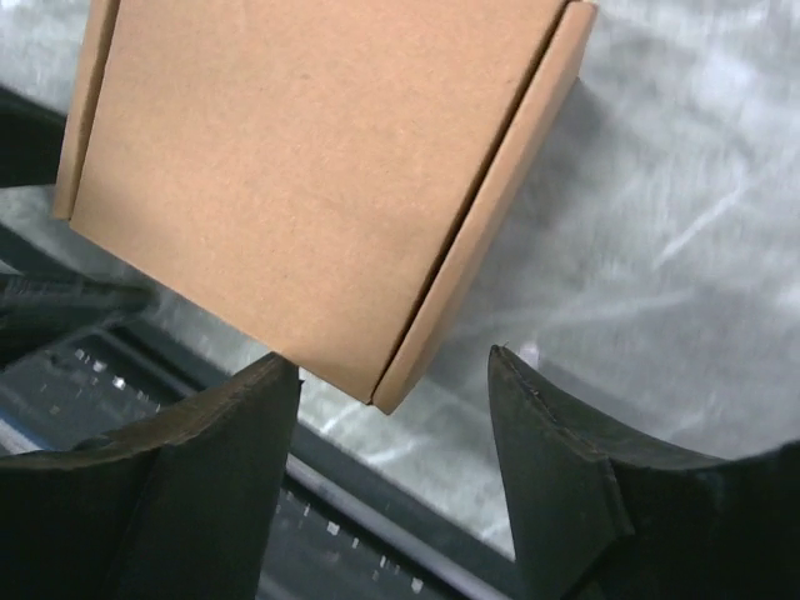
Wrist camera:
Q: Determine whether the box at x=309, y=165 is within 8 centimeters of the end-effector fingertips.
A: yes
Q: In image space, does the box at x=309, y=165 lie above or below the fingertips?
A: above
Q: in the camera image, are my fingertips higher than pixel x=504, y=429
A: yes
